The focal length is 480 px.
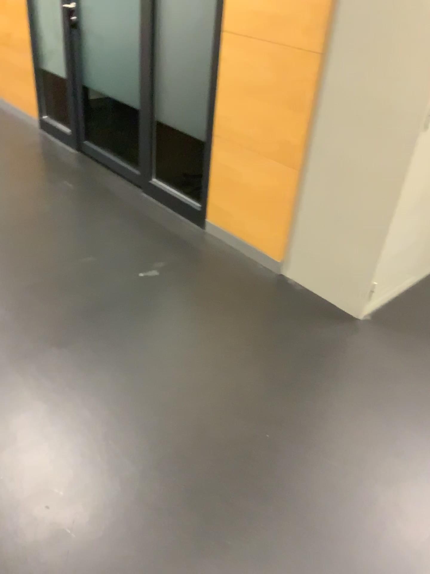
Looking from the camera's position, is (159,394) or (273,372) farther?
(273,372)

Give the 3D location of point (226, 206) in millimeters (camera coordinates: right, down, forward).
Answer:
(69, -428, 2758)

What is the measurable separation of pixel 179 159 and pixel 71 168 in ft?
2.62

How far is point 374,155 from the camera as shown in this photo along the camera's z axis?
1.97 m

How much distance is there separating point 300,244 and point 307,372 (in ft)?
2.43

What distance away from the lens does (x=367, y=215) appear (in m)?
2.09

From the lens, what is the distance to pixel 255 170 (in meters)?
2.49

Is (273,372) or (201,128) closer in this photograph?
(273,372)

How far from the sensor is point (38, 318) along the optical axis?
2.09m

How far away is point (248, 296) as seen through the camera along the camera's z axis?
2377mm

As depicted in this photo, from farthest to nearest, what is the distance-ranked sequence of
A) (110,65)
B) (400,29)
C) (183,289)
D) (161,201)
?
(110,65), (161,201), (183,289), (400,29)

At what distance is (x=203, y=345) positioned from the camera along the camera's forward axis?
2.04 meters

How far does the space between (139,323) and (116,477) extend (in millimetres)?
762

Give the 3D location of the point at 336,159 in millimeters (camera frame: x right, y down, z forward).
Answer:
(538, -537, 2117)

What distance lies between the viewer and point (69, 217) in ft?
9.47

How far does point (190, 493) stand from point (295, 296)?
120 cm

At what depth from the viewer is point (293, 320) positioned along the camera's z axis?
2.24 metres

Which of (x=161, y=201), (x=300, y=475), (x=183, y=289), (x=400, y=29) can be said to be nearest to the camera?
(x=300, y=475)

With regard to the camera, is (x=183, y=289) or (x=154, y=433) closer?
(x=154, y=433)

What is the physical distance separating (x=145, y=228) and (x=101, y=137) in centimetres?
152

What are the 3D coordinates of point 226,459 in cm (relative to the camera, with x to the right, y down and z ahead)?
(4, 59, 158)

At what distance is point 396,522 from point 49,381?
1269mm

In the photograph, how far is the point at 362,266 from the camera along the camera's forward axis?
219 cm
